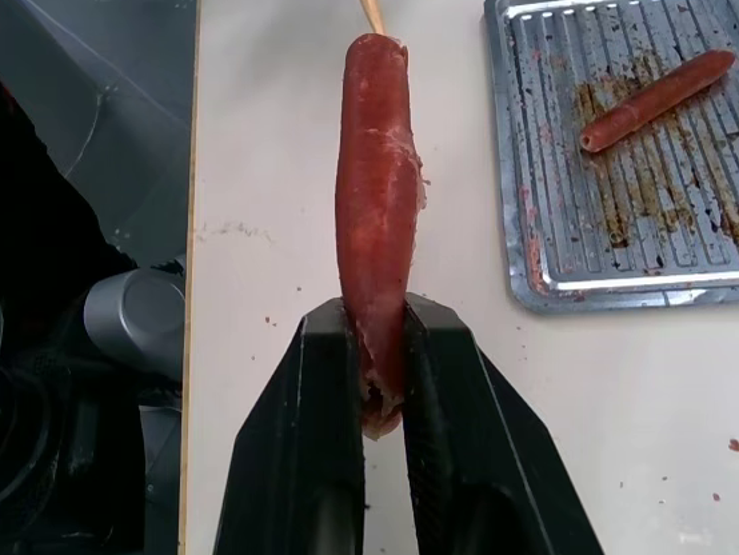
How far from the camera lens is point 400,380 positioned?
87 mm

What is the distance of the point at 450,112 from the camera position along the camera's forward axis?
29.9 centimetres

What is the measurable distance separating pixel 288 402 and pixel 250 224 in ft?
0.761

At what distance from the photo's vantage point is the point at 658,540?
0.192m

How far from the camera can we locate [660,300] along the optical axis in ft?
0.733

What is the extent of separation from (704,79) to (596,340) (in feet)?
0.478

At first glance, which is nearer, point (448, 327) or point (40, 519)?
point (448, 327)

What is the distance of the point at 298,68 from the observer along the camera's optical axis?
345mm

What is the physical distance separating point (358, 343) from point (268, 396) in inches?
0.80

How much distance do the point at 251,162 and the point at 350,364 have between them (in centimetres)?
26.1

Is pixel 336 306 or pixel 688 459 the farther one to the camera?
pixel 688 459

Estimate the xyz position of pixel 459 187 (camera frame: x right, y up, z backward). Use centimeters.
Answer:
(4.7, 4.7, -27.5)

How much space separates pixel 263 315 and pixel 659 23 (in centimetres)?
26.8

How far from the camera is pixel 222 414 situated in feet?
0.780

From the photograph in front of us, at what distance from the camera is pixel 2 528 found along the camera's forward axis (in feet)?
0.978

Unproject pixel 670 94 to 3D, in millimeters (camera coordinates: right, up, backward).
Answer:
(146, 89, -258)

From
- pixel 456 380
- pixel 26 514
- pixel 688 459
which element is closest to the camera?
pixel 456 380

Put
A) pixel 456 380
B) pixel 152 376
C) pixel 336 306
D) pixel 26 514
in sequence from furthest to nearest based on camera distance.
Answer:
pixel 152 376 > pixel 26 514 > pixel 336 306 > pixel 456 380

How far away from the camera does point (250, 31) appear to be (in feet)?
1.230

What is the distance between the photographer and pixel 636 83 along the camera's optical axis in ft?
0.906

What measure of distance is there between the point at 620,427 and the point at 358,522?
18.3 centimetres

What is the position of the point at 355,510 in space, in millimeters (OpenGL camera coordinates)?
(-2, -27, -60)

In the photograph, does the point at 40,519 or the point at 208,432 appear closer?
the point at 208,432
